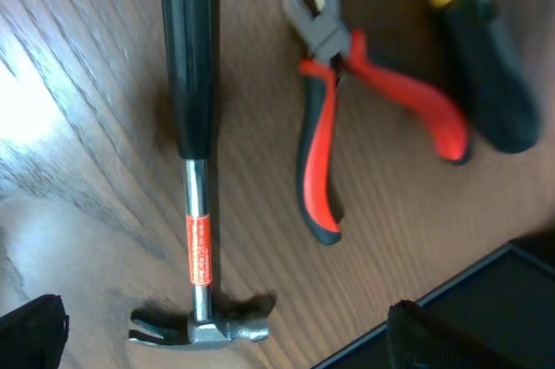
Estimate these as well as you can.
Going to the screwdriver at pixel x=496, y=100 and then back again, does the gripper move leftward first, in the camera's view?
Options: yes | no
no
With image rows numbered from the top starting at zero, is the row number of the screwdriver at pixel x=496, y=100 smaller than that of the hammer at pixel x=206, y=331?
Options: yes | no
yes
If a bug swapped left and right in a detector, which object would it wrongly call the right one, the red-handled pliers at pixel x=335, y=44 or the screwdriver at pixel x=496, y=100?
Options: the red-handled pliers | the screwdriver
the red-handled pliers
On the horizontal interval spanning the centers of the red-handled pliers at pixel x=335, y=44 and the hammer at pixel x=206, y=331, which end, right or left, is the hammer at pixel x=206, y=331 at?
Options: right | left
left
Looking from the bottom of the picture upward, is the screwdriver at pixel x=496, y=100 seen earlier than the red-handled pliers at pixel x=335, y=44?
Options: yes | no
yes
